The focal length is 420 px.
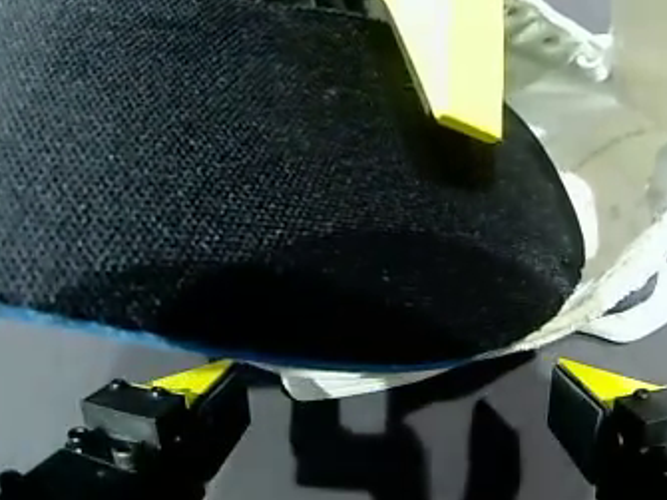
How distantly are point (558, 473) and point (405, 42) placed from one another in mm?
182

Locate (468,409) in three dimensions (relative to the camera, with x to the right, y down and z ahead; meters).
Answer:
(0.057, 0.072, 0.170)

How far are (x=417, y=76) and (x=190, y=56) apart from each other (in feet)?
0.136

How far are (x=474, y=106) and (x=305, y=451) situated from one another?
16.5 cm

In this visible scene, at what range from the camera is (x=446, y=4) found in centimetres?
6.8

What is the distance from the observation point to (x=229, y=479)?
7.04 inches

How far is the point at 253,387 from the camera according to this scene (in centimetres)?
19.3

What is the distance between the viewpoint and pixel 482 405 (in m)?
0.170

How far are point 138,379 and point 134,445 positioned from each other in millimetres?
154

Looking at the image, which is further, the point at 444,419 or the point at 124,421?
the point at 444,419

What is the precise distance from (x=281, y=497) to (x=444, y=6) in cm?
19.7

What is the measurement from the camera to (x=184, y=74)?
0.178 ft

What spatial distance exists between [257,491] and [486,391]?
0.117 m

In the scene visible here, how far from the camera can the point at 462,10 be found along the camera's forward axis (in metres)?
0.069

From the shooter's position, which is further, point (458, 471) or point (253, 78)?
point (458, 471)

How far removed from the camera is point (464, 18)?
2.72 inches

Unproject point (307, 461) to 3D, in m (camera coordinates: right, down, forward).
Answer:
(-0.015, 0.096, 0.176)

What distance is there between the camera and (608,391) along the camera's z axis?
76mm

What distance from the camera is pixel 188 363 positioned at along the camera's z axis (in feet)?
0.667

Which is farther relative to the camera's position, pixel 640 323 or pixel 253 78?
pixel 640 323

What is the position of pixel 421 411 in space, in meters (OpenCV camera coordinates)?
(0.036, 0.072, 0.174)
